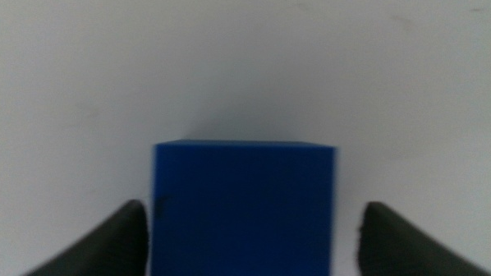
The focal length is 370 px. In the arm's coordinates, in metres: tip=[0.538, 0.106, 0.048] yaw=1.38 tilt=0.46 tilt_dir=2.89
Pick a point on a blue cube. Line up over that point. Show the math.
Blue cube: at (244, 190)
Going straight down, the gripper lands at: (251, 230)
Gap right in the picture: about -0.004 m
Gap up in the picture: about 0.014 m
Picture right, in the arm's axes = (cos(yaw), sin(yaw)) = (cos(1.38), sin(1.38)) = (0.190, 0.982)
Picture up, in the arm's axes = (-sin(yaw), cos(yaw)) = (-0.982, 0.190)
Move = gap right * picture right + gap up * picture up = -0.004 * (0.190, 0.982) + 0.014 * (-0.982, 0.190) = (-0.015, -0.001) m
New position = tip + move = (0.538, 0.106) + (-0.015, -0.001) = (0.523, 0.105) m
Distance to move = sqrt((-0.015)^2 + (-0.001)^2) = 0.015 m
Lined up already (within 0.02 m)? 0.015 < 0.02, so yes
